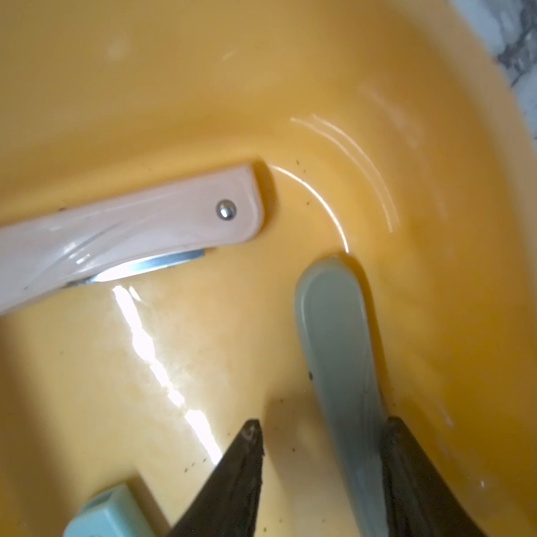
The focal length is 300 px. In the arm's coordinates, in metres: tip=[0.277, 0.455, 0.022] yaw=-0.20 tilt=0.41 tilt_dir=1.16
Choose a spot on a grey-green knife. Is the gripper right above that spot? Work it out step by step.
Grey-green knife: pixel (335, 344)
Spot straight below the gripper: (312, 418)
Error right in the picture ≈ 0.007 m
Error up in the picture ≈ 0.027 m
Picture right, in the arm's axes = (cos(yaw), sin(yaw)) = (cos(-0.20), sin(-0.20)) = (0.980, -0.199)
Picture up, in the arm's axes = (-sin(yaw), cos(yaw)) = (0.199, 0.980)
Move = error right × picture right + error up × picture up = 0.007 × (0.980, -0.199) + 0.027 × (0.199, 0.980) = (0.012, 0.025) m
New position = tip + move = (0.277, 0.455) + (0.012, 0.025) = (0.289, 0.480) m
Length of the move = √(0.012² + 0.025²) = 0.028 m
Lined up (within 0.02 m)? 0.028 ≥ 0.02, so no
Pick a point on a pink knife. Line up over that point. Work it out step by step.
Pink knife: pixel (91, 242)
Spot straight below the gripper: (312, 418)
Error right in the picture ≈ -0.067 m
Error up in the picture ≈ 0.057 m
Picture right, in the arm's axes = (cos(yaw), sin(yaw)) = (cos(-0.20), sin(-0.20)) = (0.980, -0.199)
Picture up, in the arm's axes = (-sin(yaw), cos(yaw)) = (0.199, 0.980)
Move = error right × picture right + error up × picture up = -0.067 × (0.980, -0.199) + 0.057 × (0.199, 0.980) = (-0.054, 0.069) m
New position = tip + move = (0.277, 0.455) + (-0.054, 0.069) = (0.223, 0.524) m
Length of the move = √((-0.054)² + 0.069²) = 0.088 m
Lined up to begin with (within 0.02 m)? 0.088 ≥ 0.02, so no
